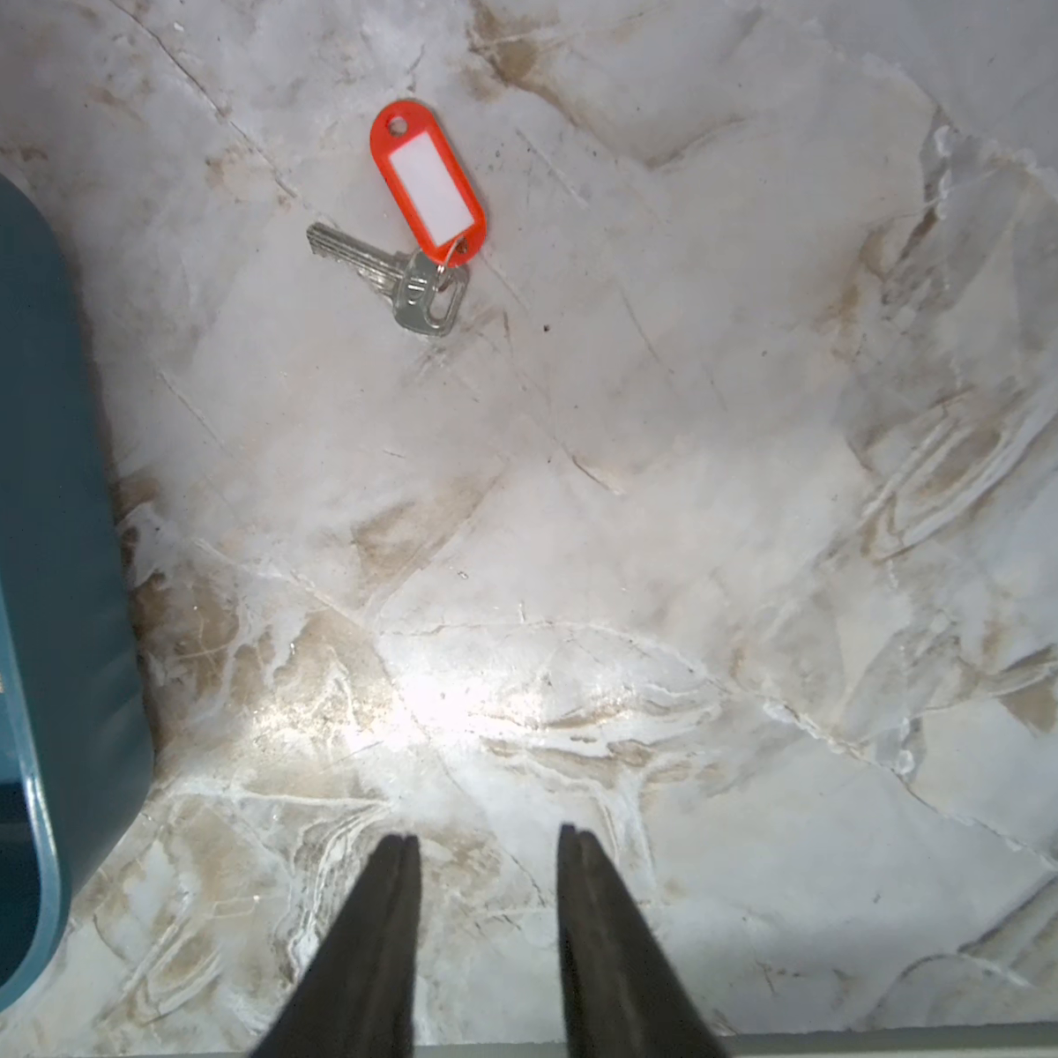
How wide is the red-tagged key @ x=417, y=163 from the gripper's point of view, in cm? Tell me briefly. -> The real width of the red-tagged key @ x=417, y=163 is roughly 2.2 centimeters.
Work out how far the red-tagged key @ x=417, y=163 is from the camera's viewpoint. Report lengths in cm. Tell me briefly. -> From the lens, the red-tagged key @ x=417, y=163 is about 18.4 centimeters away.
